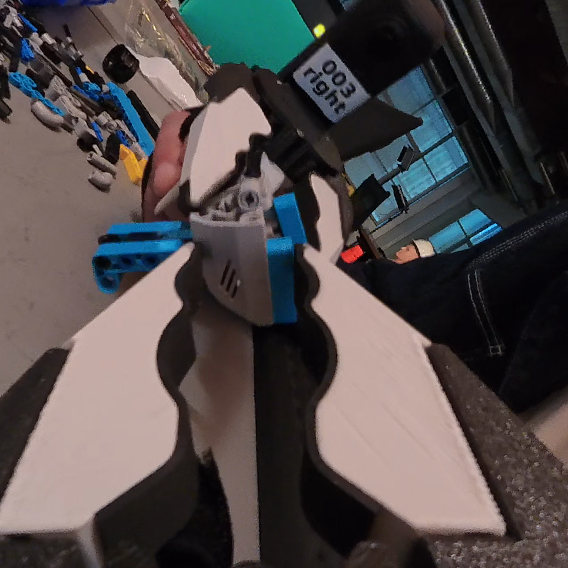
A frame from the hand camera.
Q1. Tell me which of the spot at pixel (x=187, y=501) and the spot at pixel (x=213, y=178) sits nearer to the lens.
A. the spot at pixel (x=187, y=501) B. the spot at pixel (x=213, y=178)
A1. A

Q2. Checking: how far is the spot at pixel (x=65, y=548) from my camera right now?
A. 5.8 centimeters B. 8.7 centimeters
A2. A

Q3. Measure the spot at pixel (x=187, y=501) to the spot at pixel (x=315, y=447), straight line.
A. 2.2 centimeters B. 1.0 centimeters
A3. A

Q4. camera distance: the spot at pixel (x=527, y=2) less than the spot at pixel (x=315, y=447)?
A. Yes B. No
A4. B

